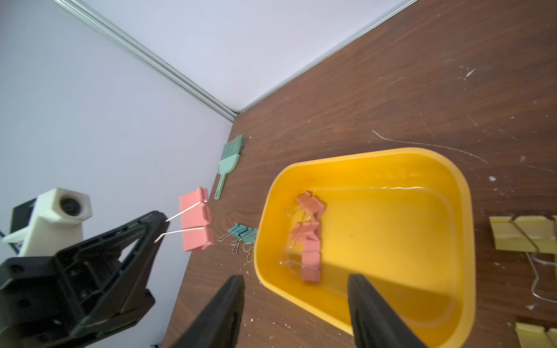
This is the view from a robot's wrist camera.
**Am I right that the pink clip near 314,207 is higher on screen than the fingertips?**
Yes.

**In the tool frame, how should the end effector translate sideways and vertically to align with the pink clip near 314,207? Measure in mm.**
It's 44 mm right and 96 mm down.

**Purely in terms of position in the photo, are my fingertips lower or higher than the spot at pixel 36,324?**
In the photo, the fingertips appear higher than the spot at pixel 36,324.

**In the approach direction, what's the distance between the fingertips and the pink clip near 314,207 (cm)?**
19.9 cm or so.

